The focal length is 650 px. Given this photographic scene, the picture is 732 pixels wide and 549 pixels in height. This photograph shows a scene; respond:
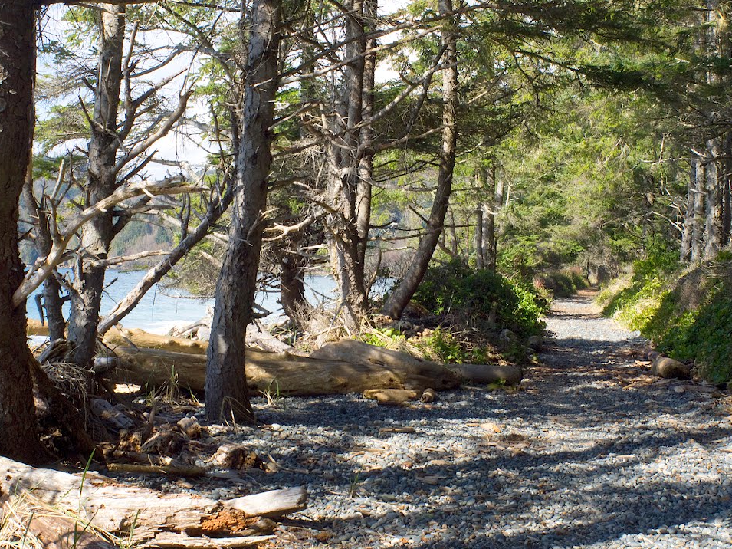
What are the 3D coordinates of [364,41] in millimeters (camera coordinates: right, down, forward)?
(-27, -3991, 11032)

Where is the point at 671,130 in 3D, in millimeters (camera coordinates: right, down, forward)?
(7213, -3392, 15286)

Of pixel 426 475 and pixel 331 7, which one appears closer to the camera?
pixel 426 475

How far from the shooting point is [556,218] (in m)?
33.6

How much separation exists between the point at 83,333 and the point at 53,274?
2.41 feet

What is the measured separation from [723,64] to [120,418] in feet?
39.6

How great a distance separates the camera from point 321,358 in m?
8.95

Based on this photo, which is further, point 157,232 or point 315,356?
point 157,232

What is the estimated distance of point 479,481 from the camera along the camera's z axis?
5.11 m

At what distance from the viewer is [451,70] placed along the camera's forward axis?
460 inches

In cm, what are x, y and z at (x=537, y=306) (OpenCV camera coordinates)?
(523, 97, 1977)

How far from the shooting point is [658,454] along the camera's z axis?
5.81 meters

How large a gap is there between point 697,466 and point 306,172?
8767mm

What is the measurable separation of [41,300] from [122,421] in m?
1.71

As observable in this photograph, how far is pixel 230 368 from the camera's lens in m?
6.27

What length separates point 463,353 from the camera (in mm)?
10803

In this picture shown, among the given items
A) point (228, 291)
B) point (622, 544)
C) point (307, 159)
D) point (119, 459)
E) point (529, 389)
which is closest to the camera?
point (622, 544)

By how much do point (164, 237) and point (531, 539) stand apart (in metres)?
20.8

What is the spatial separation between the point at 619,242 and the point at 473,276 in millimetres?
21606

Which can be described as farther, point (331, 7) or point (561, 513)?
point (331, 7)

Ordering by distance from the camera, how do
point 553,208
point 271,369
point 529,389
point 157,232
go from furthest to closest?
1. point 553,208
2. point 157,232
3. point 529,389
4. point 271,369

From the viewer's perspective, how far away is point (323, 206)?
9.70 meters

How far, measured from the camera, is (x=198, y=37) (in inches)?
252
